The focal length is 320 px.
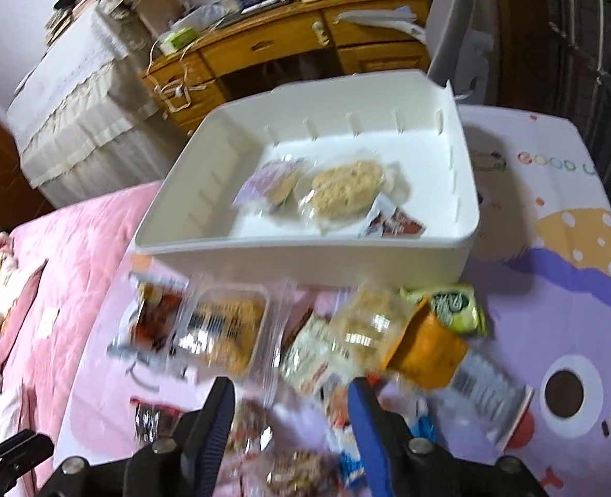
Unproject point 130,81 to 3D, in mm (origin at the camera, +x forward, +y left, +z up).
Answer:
(1185, 796, 834)

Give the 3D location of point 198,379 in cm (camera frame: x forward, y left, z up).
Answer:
(28.3, 10.7, -12.7)

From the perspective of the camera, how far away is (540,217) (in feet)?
0.84

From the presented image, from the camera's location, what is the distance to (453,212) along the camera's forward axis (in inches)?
11.39

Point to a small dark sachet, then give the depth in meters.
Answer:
[395, 222], 0.289 meters

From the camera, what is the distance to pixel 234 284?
11.28 inches

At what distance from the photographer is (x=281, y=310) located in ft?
0.87

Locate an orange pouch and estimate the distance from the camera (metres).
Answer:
(426, 347), 0.169 metres

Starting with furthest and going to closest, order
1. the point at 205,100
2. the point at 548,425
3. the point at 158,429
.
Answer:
the point at 205,100 → the point at 158,429 → the point at 548,425

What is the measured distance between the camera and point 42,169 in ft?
5.39

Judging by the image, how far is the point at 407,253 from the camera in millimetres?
204

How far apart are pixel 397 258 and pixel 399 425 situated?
142 mm

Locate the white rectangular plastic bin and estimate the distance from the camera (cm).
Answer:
(316, 252), 22.7 cm

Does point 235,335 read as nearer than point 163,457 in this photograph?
No

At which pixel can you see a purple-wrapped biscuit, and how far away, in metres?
(271, 182), 0.340 metres

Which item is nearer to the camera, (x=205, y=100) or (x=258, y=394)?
(x=258, y=394)

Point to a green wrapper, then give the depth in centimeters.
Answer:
[453, 308], 22.4 centimeters

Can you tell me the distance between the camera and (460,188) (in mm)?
255

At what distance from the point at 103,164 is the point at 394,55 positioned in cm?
154.1

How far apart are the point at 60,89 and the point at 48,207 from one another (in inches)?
72.12

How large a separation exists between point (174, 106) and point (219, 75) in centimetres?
27.6

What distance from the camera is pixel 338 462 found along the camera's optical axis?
7.28 inches
